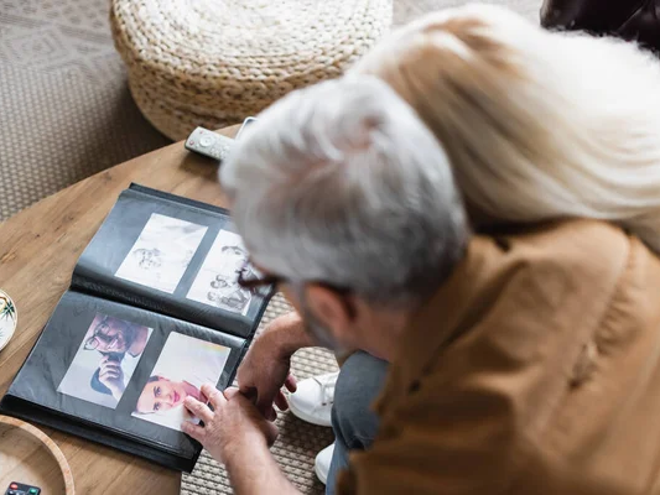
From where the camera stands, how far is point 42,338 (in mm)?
1041

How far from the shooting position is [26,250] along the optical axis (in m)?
1.13

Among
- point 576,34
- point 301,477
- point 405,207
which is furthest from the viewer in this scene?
point 301,477

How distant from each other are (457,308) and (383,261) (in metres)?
0.09

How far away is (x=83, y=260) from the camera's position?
1108 mm

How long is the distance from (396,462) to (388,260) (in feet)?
0.65

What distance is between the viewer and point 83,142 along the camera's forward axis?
195 cm

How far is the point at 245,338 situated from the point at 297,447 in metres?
0.45

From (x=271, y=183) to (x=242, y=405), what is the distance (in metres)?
0.53

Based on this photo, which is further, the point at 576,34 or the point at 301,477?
the point at 301,477

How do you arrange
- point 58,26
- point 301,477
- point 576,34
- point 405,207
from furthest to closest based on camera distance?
point 58,26 > point 301,477 > point 576,34 > point 405,207

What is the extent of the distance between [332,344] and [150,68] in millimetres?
1090

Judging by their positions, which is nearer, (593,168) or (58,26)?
(593,168)

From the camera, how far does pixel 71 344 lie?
1.04m

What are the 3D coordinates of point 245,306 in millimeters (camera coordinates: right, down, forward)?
(-132, 92, 1089)

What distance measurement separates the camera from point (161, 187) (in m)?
1.21

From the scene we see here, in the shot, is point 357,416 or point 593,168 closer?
point 593,168

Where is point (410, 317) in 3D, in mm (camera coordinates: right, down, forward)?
(75, 65, 652)

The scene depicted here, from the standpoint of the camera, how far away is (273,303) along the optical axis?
5.15 ft

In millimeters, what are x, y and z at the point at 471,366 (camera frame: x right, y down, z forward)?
(124, 105, 612)

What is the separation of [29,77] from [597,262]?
1.92 m

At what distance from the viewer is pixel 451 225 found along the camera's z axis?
1.92 feet

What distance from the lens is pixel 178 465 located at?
95 cm
